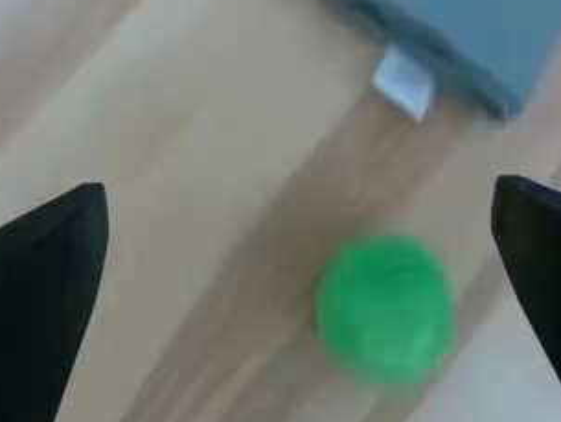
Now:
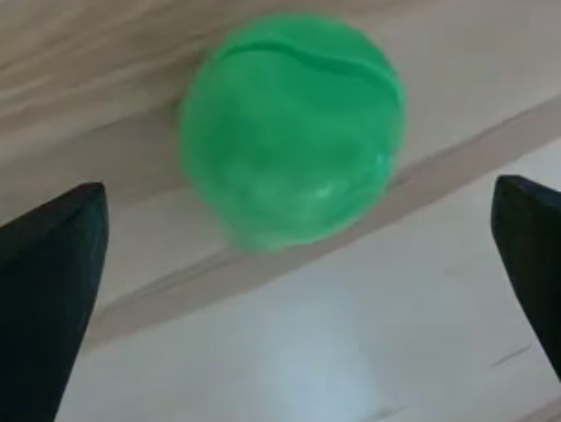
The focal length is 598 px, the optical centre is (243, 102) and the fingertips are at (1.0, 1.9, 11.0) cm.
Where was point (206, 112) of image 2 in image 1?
[336, 328]
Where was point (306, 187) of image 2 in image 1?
[410, 345]
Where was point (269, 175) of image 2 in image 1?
[387, 350]
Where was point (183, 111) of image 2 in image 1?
[318, 323]
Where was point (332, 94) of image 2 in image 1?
[398, 288]
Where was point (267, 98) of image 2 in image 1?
[365, 307]
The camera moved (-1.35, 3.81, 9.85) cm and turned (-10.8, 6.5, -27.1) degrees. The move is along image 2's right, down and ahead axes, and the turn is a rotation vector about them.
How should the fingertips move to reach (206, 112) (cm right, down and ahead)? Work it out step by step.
In image 1: (336, 328)
Lens distortion: small
Without the rotation = (336, 328) rotated by (10.8, -6.5, 27.1) degrees = (185, 211)
Parallax in y = 211 - 112 = 99 px
Pixels from centre = 211 - 102 = 109 px
Depth = (focal length × move down - pixels from centre × move ahead) / parallax = (598 × 3.81 - 109 × 9.85) / 99 = (2278.38 - 1073.65) / 99 = 1204.73 / 99 = 12.2 cm
Right of the camera = (x - centre x) × depth / focal length = (206 - 243) × 12.2 / 598 = -0.8 cm
Down from the camera = (y - centre y) × depth / focal length = (112 - 102) × 12.2 / 598 = 0.2 cm
Offset = (right, down, depth) - fingertips = (-0.8, 0.2, 12.2) - (1.0, 1.9, 11.0) = (-1.8, -1.7, 1.2) cm
If I closed now, would that point be between the fingertips? no
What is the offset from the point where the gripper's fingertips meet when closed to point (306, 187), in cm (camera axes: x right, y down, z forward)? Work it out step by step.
In image 1: (410, 345)
Lens distortion: small
Without the rotation = (410, 345) rotated by (10.8, -6.5, 27.1) degrees = (240, 252)
Parallax in x = 240 - 306 = -66 px
Pixels from centre = 240 - 243 = -3 px
Depth = (focal length × move right - pixels from centre × move ahead) / parallax = (598 × (-1.35) - (-3) × 9.85) / (-66) = (-807.3 - (-29.55)) / (-66) = -777.75 / (-66) = 11.8 cm
Right of the camera = (x - centre x) × depth / focal length = (306 - 243) × 11.8 / 598 = 1.2 cm
Down from the camera = (y - centre y) × depth / focal length = (187 - 102) × 11.8 / 598 = 1.7 cm
Offset = (right, down, depth) - fingertips = (1.2, 1.7, 11.8) - (1.0, 1.9, 11.0) = (0.2, -0.2, 0.8) cm
If I closed now, would that point be between the fingertips? maybe
